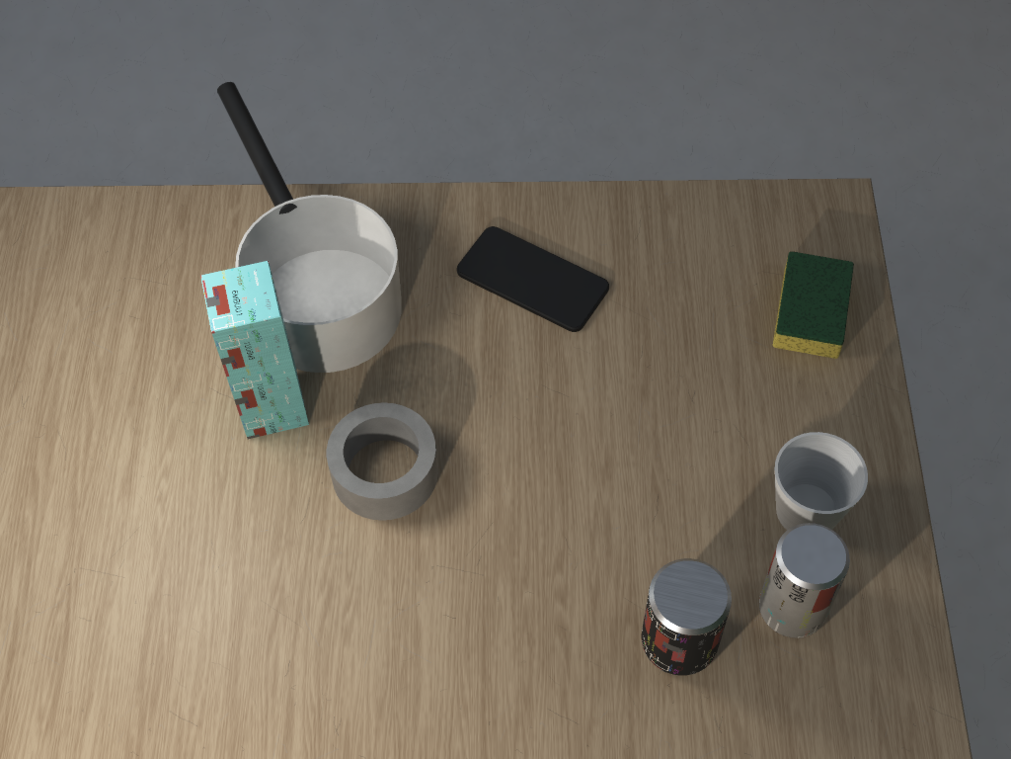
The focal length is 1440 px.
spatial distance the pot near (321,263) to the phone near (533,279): 0.8 feet.
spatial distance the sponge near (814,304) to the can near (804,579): 1.2 feet.
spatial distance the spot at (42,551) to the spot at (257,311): 1.1 feet.
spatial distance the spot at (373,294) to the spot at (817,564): 1.9 feet.
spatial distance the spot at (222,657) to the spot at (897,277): 4.8 feet.
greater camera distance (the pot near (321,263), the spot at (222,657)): The pot near (321,263).
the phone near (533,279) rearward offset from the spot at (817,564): 1.0 feet.
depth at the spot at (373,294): 5.2 feet.
